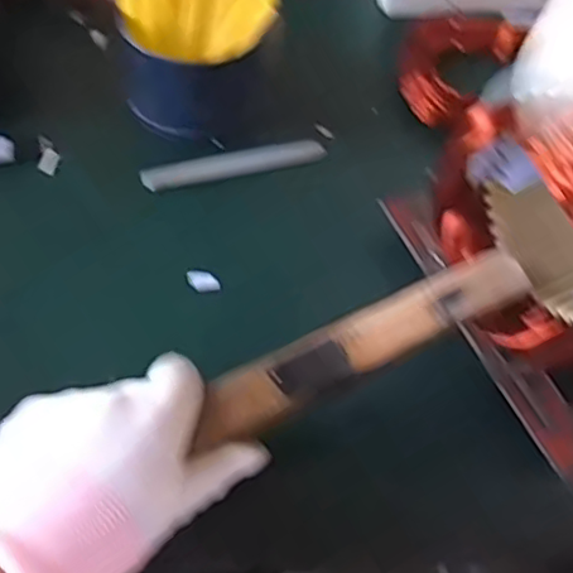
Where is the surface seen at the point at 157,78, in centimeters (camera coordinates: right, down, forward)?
(-9.8, -15.8, 55.2)

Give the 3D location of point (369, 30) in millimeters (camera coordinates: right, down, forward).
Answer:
(70, -217, 624)

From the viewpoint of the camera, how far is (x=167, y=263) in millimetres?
486

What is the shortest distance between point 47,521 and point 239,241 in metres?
0.243

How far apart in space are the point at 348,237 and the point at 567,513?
228 millimetres

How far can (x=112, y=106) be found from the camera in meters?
0.543

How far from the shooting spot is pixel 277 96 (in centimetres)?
57.0

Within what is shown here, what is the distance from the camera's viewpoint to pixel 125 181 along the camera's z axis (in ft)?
1.686

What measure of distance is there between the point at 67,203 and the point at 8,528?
0.257m

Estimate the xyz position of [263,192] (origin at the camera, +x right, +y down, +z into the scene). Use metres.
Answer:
(-0.017, -0.067, 0.522)

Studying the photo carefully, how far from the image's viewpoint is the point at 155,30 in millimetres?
496

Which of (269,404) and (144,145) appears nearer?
(269,404)

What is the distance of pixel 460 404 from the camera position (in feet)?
1.626

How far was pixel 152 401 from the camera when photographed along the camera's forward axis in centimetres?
34.4

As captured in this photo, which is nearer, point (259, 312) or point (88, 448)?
point (88, 448)

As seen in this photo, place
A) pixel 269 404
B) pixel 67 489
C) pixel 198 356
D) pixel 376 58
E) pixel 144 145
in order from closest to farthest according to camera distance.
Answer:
pixel 67 489 < pixel 269 404 < pixel 198 356 < pixel 144 145 < pixel 376 58

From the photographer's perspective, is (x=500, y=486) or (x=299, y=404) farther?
(x=500, y=486)

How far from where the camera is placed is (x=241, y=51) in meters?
0.505

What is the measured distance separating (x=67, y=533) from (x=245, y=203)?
0.893 feet

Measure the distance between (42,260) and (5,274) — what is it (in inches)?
0.97

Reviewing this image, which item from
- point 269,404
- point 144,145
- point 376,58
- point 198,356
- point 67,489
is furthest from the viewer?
point 376,58

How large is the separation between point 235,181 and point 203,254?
67 millimetres

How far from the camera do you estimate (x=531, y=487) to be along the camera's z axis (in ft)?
1.594
